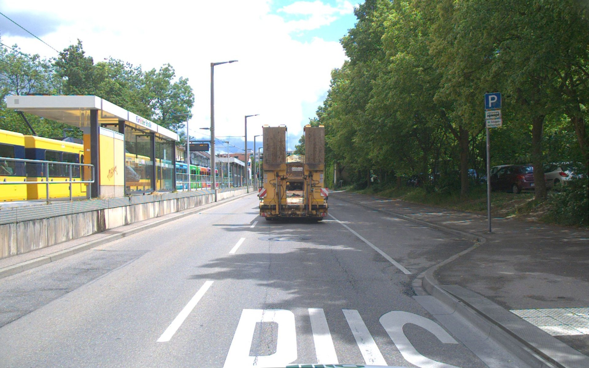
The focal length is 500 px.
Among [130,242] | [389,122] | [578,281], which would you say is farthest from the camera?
[389,122]

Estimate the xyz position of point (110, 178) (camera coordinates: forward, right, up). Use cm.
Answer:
(1442, -548, 8)

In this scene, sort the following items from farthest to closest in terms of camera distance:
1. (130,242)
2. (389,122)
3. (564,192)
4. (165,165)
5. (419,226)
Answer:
(389,122) → (165,165) → (419,226) → (564,192) → (130,242)

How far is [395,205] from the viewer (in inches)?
1158

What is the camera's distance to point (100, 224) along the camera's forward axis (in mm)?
13276

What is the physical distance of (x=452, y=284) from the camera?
7.02 m

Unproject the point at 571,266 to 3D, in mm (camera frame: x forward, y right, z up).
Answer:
(8035, 4409, -1320)

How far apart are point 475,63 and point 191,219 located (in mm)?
12097

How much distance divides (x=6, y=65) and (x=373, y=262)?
43584mm

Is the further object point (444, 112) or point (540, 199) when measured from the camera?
point (444, 112)

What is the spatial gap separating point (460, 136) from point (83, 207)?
802 inches

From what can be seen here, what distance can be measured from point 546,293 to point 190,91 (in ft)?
219

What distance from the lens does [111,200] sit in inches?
562

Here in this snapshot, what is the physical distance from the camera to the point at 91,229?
505 inches

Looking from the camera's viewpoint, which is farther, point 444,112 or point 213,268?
point 444,112

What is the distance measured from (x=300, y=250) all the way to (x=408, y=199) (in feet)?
75.7

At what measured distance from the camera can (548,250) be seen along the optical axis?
10.1 m

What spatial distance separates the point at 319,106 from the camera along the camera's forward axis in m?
67.3

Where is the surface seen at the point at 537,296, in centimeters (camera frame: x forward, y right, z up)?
(607, 291, -135)

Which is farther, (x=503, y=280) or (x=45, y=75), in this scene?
(x=45, y=75)

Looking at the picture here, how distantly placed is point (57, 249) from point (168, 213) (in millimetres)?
10694

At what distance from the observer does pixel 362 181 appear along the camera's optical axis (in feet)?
212

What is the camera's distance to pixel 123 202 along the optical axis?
15.3 meters
